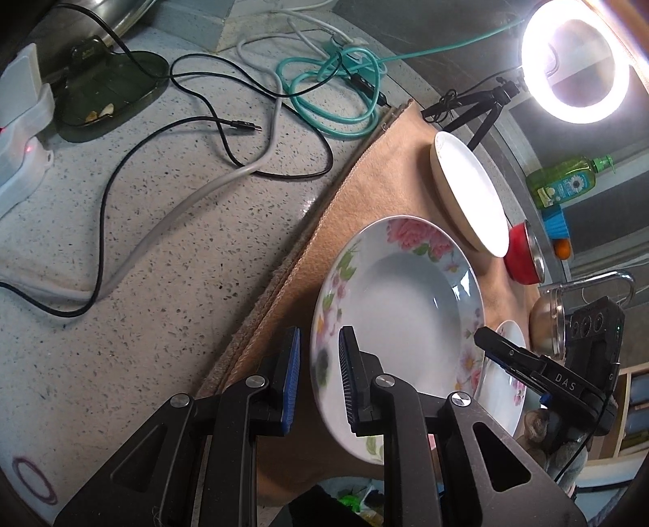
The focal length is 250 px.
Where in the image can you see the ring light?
(574, 61)

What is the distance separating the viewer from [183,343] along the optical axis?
138 mm

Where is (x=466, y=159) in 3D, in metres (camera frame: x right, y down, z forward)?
(0.215, -0.163, 0.297)

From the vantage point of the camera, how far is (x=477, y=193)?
30.0 cm

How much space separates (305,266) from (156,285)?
0.327ft

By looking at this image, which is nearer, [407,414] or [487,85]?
[407,414]

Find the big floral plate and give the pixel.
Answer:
(501, 373)

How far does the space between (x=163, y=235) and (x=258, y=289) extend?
0.257 feet

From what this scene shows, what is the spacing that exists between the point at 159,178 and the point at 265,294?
0.399 feet

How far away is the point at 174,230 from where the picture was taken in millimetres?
151

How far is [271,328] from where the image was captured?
0.133 meters

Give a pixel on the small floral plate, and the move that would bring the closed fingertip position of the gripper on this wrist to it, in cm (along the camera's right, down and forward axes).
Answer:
[406, 315], offset (6.7, 0.1, 5.4)

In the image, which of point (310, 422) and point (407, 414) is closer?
point (407, 414)

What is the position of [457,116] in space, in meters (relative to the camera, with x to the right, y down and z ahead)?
(0.280, -0.312, 0.385)

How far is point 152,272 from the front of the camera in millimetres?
138

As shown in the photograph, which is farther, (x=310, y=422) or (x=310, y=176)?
(x=310, y=176)

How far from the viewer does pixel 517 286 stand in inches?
13.40

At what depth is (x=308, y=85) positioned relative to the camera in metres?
0.253

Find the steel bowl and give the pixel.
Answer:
(545, 328)

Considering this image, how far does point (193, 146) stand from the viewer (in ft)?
0.554

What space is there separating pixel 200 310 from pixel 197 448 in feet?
0.344
